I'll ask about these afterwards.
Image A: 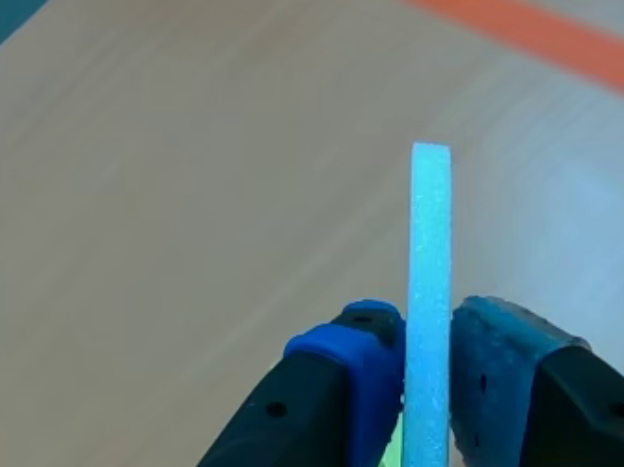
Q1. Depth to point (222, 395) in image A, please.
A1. about 242 millimeters

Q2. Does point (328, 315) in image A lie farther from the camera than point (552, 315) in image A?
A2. yes

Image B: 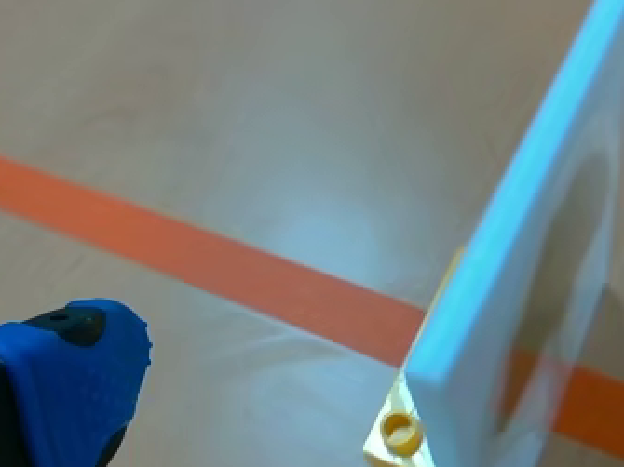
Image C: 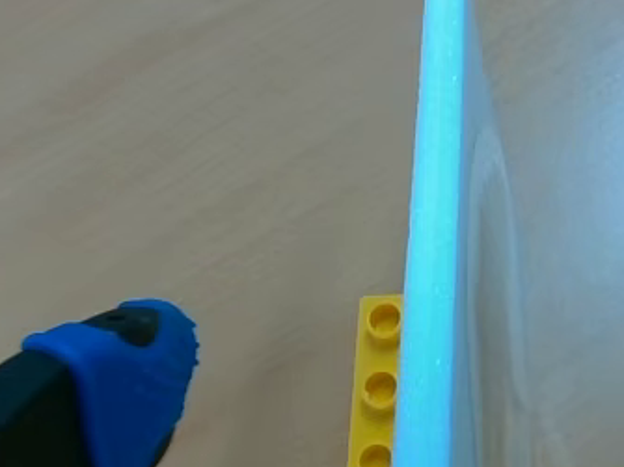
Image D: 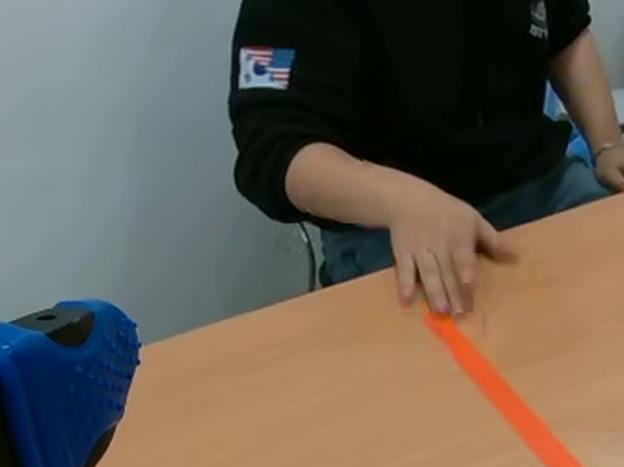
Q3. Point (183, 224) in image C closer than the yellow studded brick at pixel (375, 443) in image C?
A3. no

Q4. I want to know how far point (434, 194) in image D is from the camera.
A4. about 679 millimeters

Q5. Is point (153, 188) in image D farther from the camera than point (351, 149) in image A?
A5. yes

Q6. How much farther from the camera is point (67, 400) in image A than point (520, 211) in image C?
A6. 89 millimeters

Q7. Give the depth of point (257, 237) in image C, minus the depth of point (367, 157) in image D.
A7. -794 millimeters

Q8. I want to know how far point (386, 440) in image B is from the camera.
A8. about 172 millimeters

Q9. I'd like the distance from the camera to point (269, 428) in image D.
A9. about 514 millimeters

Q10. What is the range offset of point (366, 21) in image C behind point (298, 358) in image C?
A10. about 44 millimeters

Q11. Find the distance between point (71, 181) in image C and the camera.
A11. about 235 millimeters

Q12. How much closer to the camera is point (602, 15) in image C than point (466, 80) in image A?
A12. 66 millimeters

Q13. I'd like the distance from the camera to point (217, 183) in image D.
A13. about 1103 millimeters

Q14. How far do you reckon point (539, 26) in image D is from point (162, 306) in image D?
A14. about 666 millimeters

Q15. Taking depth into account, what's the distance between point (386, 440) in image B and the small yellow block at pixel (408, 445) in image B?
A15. about 6 millimeters

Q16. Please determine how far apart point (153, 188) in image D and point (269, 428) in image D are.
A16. about 597 millimeters

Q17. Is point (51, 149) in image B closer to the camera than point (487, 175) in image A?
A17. no

